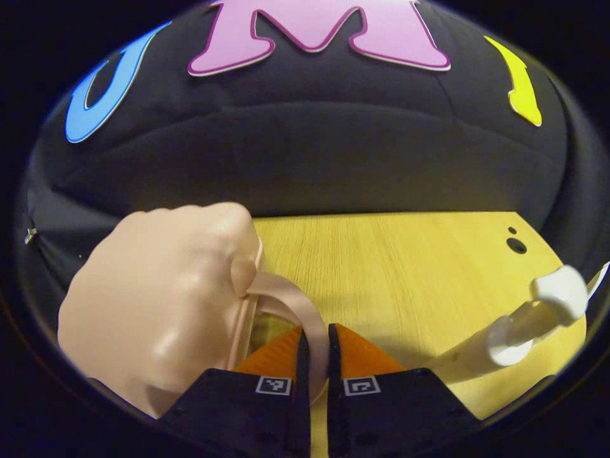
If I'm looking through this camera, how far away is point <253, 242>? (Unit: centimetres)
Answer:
20.3 cm
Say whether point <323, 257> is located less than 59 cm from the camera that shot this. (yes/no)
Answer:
yes
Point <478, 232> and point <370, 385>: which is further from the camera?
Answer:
point <478, 232>
